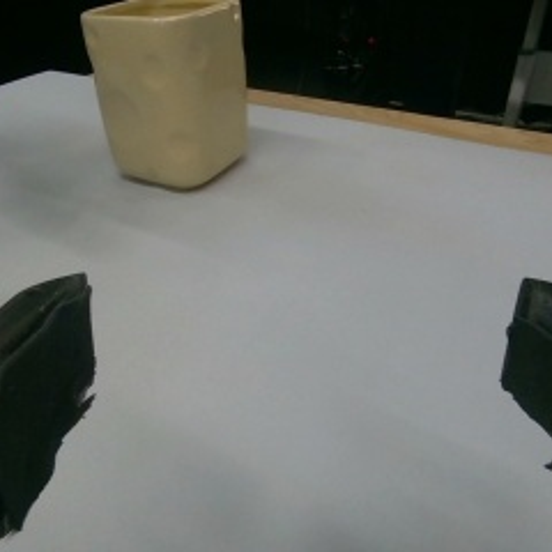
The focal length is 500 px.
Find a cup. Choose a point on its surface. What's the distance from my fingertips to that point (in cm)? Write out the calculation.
Where the fingertips would meet: pixel (287, 304), depth ≈ 11.2 cm
Cup: pixel (171, 93), depth ≈ 30.0 cm
Ahead = object depth − fingertip depth = 30.0 − 11.2 = 18.8 cm
Right of the fingertips ≈ -5.5 cm
Down from the fingertips ≈ -11.6 cm
Total distance = √(ahead² + right² + down²) = √(18.8² + (-5.5)² + (-11.6)²) = 22.8 cm
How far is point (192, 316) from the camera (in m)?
0.243
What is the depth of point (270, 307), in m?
0.244
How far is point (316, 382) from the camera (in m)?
0.205
